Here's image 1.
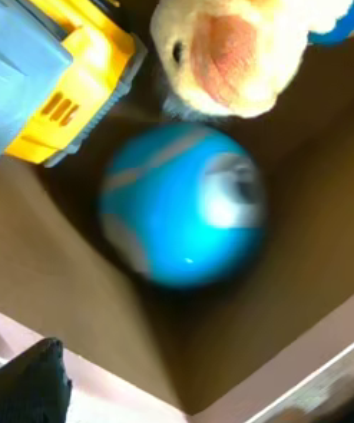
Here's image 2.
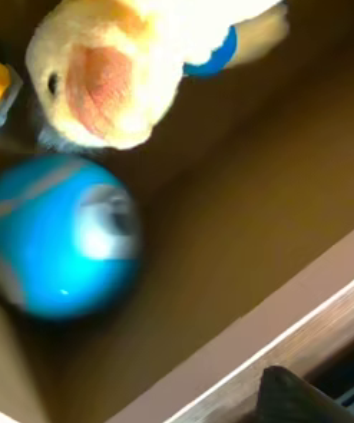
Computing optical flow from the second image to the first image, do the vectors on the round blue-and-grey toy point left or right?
right
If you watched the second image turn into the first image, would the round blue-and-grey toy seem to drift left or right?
right
